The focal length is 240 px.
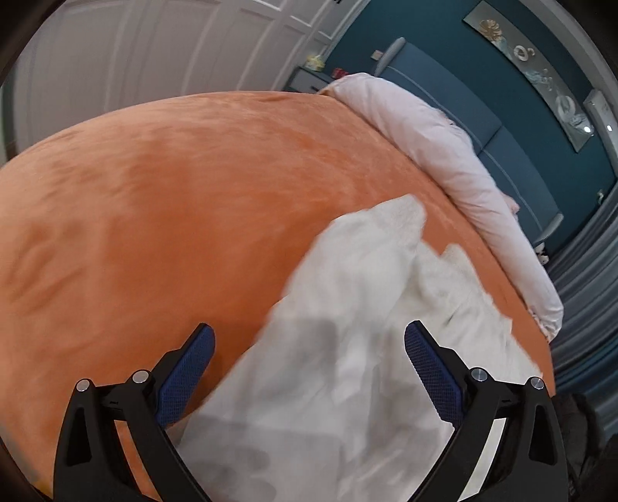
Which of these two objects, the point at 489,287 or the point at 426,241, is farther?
the point at 489,287

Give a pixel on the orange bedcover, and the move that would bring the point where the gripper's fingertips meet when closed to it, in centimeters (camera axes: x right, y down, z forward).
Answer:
[155, 212], offset (-11.9, -7.1, 2.2)

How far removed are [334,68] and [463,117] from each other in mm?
1012

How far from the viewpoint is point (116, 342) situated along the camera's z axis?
0.307 ft

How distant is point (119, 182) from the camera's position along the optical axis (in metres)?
0.14

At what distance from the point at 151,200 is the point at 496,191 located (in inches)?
40.14

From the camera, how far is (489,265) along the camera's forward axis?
609 millimetres

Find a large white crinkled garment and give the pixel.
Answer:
(348, 328)

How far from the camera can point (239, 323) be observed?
14.5 centimetres

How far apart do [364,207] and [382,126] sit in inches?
24.09

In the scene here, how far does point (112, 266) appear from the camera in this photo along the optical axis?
11.4 cm

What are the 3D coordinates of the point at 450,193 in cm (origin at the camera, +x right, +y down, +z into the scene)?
(52.3, -24.7, 74.9)

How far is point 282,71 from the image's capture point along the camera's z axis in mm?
1169

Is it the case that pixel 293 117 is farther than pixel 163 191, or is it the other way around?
pixel 293 117

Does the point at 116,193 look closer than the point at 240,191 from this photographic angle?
Yes

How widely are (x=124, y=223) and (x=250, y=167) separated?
5.97 inches

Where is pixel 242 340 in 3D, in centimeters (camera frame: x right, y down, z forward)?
(-4.2, 5.0, 14.0)

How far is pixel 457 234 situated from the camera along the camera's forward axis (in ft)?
1.81

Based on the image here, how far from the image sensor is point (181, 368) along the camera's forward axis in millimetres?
74
